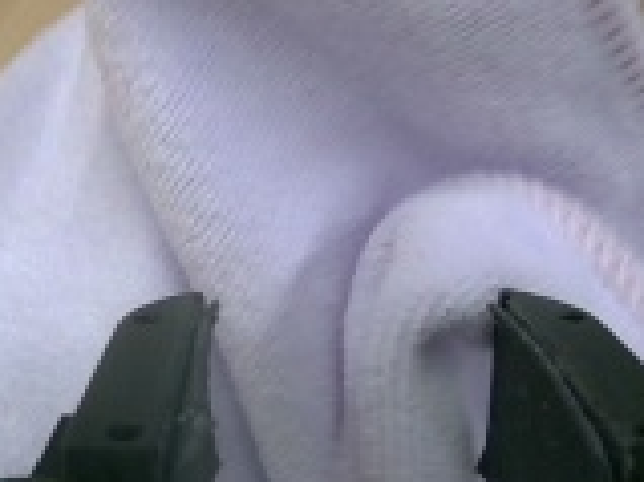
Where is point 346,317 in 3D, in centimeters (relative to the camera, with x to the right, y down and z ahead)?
(0.3, 1.0, 11.5)

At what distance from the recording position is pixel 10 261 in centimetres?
13.9

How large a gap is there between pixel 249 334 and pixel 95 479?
0.050m

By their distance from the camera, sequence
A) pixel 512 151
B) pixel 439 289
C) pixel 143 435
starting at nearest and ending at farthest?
1. pixel 143 435
2. pixel 439 289
3. pixel 512 151

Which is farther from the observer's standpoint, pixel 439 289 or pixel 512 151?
pixel 512 151

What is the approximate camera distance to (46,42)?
6.80 inches

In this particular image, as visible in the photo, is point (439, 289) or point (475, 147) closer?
point (439, 289)

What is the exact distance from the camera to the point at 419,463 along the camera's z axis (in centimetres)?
10.1

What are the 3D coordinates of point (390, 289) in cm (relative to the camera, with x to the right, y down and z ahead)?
(0.8, 0.6, 10.8)

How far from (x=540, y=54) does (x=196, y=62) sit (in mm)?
46

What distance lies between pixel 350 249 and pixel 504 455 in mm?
40

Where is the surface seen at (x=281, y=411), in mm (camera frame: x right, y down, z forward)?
(-5, 23, 115)

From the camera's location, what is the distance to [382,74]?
0.397 ft

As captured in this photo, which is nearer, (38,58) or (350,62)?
(350,62)

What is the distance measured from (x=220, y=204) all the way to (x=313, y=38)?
0.026 m

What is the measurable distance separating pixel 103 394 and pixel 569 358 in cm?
4.4

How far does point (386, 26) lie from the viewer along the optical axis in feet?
0.379

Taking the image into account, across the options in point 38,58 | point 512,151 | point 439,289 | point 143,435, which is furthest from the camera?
point 38,58

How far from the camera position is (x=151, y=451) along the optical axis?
69 mm

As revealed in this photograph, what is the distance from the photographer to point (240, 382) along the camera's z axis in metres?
0.119

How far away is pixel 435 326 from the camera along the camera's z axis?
4.11 inches

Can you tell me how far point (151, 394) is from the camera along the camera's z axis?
0.078m
